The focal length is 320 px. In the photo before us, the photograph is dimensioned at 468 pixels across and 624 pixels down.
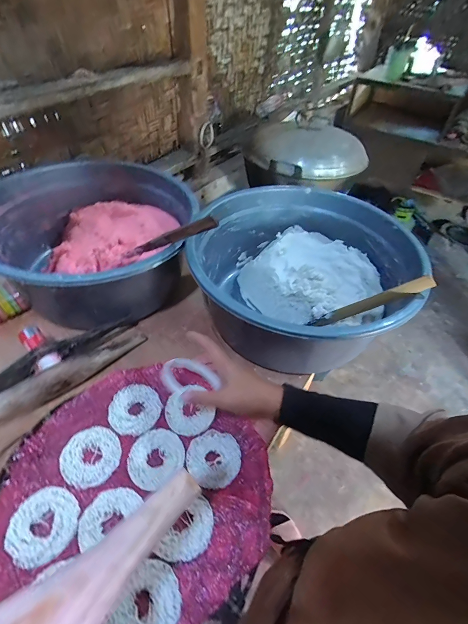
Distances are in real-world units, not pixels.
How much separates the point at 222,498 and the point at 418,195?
251.9cm

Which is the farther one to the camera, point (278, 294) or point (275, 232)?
point (275, 232)

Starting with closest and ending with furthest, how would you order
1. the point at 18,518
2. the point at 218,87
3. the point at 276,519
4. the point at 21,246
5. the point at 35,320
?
1. the point at 18,518
2. the point at 35,320
3. the point at 21,246
4. the point at 276,519
5. the point at 218,87

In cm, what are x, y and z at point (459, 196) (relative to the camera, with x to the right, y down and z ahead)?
(153.0, -78.3, 215.2)

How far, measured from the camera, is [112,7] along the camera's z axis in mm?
879

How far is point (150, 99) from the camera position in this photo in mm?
1086

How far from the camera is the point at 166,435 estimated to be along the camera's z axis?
48.6 centimetres

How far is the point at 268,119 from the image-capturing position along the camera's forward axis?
1.604m

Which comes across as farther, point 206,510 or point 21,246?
point 21,246

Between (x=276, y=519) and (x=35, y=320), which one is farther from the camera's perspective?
(x=276, y=519)

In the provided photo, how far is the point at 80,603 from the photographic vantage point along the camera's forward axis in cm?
17.9

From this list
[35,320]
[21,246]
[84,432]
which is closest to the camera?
[84,432]

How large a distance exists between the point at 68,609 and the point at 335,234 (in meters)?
0.717

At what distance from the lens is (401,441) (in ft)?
1.173

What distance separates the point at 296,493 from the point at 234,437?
3.183 feet

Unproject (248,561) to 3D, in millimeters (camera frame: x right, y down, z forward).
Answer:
(18, 304, 386)

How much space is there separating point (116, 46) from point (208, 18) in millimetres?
441

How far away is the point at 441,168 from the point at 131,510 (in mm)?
2633

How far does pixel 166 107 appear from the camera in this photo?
1173mm

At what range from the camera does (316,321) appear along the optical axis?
57.3cm

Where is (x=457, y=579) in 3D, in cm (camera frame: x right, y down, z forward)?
(13.9, 16.6, 19.7)

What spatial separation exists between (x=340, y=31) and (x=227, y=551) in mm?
2796

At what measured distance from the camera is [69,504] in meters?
0.414
